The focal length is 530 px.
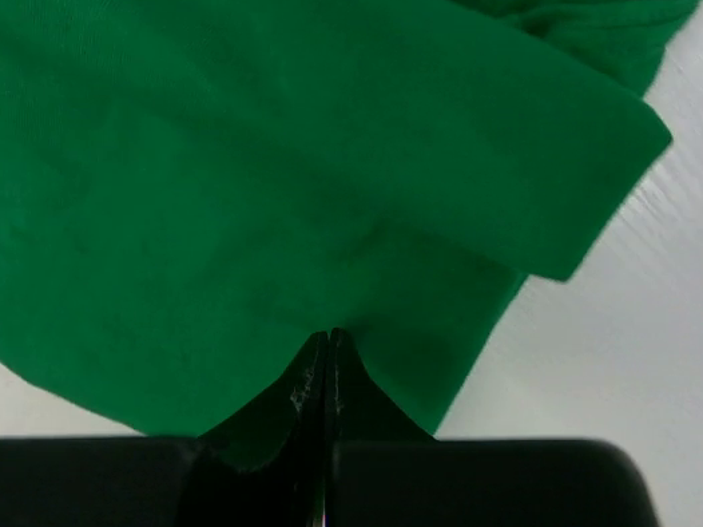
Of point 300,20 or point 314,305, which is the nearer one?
point 300,20

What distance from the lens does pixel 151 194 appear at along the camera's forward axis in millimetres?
161

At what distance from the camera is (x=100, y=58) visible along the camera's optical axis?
139 mm

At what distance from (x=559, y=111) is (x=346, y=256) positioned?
6.6 cm

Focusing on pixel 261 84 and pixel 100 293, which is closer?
pixel 261 84

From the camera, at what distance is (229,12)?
0.128m

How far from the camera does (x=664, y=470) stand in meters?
0.191

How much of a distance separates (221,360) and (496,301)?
9.5 centimetres

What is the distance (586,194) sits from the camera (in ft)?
0.406

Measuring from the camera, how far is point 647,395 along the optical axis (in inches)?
7.05

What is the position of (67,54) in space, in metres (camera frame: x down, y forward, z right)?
(-0.056, 0.141, -0.076)

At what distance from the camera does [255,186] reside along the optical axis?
0.150 metres

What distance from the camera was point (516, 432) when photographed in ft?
0.651

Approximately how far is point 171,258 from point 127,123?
0.043 meters

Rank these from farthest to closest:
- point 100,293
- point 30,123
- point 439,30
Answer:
point 100,293
point 30,123
point 439,30

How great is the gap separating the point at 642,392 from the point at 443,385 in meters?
0.073

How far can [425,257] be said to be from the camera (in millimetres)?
147

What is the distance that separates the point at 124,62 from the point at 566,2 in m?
0.110

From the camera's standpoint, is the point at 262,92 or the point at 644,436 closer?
the point at 262,92

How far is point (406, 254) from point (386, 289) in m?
0.012

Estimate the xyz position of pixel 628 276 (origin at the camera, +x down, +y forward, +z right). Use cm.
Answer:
(0.4, 16.5, 8.7)

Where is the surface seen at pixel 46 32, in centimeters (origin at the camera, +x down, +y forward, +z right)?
(-6.1, 13.9, -8.1)

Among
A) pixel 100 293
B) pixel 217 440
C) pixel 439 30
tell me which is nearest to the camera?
pixel 217 440
